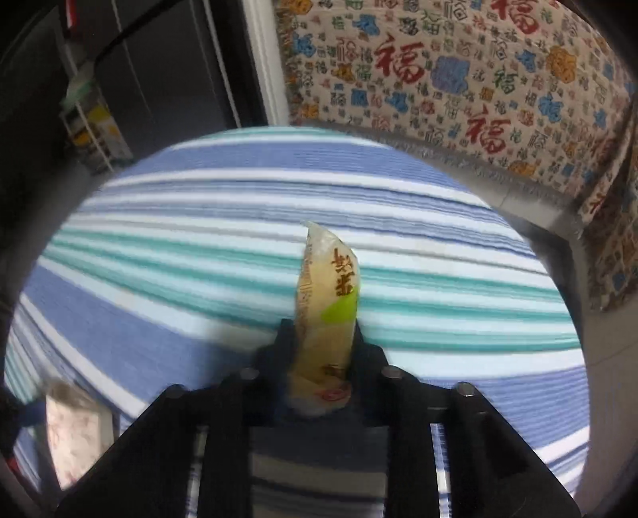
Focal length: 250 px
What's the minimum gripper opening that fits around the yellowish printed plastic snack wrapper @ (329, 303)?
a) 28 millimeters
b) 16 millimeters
a
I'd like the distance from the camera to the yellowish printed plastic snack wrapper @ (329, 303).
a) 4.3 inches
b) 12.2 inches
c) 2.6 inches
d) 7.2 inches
a
